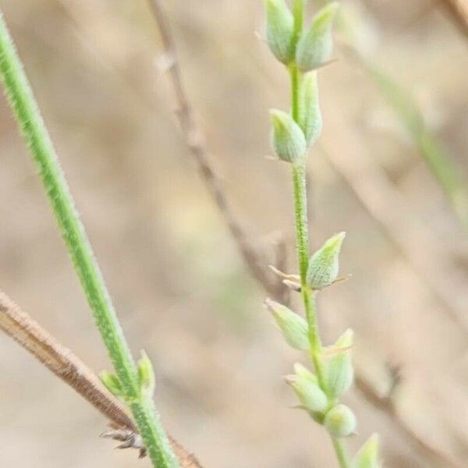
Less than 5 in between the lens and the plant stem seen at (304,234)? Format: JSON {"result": true}
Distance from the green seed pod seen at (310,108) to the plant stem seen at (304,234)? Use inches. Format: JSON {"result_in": 0.4}
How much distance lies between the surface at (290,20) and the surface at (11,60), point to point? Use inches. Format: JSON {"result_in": 0.8}
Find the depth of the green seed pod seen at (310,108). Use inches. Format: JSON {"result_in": 3.7}
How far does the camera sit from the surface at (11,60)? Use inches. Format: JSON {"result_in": 3.4}
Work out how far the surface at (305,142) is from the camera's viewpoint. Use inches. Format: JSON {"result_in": 3.6}
